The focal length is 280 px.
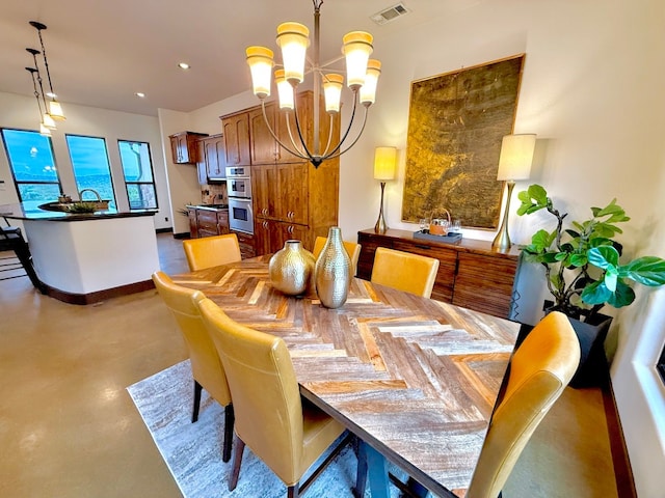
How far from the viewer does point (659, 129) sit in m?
1.75

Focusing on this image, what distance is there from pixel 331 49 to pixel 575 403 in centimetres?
399

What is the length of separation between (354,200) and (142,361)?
268 centimetres

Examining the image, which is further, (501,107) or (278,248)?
(278,248)

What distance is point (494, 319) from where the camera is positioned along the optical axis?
132 cm

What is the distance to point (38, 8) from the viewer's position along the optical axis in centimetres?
253

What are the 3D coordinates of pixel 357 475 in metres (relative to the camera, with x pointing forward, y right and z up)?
(1.22, 0.11, -1.01)

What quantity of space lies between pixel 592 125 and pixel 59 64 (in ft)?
20.2

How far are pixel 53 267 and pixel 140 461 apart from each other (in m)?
3.03

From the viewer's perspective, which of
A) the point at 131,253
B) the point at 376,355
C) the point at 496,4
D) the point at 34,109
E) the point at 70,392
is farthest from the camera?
the point at 34,109

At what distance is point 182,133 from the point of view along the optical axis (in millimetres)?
5848

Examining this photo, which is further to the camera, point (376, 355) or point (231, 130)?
point (231, 130)

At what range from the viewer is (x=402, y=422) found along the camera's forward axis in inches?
29.7

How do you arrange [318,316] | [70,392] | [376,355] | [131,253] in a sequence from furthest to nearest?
[131,253], [70,392], [318,316], [376,355]

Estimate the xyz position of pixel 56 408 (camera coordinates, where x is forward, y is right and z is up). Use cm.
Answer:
(172, -172, -99)

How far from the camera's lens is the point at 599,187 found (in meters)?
2.04

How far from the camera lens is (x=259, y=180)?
12.8ft

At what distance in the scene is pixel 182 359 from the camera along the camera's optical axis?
2.21 meters

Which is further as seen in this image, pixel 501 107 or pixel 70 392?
pixel 501 107

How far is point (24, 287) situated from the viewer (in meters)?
3.57

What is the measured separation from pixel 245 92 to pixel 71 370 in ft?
15.1

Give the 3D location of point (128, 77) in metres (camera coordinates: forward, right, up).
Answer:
(4.23, -3.13, 2.64)

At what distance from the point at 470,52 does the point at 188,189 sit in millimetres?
6319
